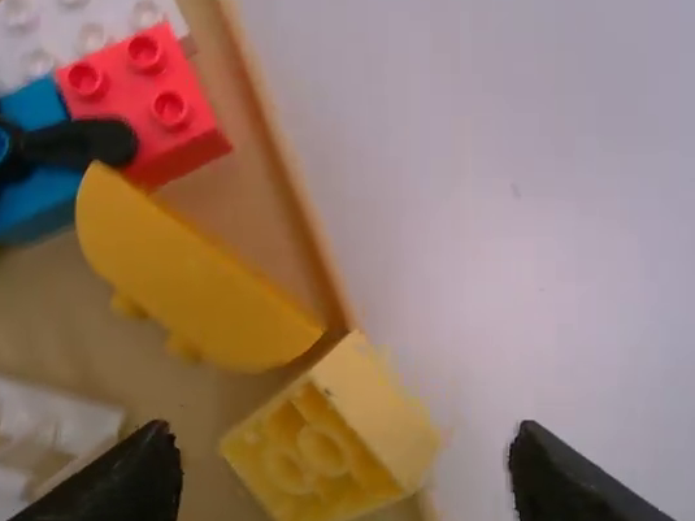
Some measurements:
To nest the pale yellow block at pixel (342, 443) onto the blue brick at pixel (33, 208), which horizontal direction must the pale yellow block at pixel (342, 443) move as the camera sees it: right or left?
Left
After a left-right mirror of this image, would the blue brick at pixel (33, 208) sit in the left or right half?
Right
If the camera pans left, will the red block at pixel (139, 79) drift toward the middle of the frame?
Yes
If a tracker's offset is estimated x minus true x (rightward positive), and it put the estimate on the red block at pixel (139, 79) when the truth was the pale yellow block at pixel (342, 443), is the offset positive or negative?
Negative
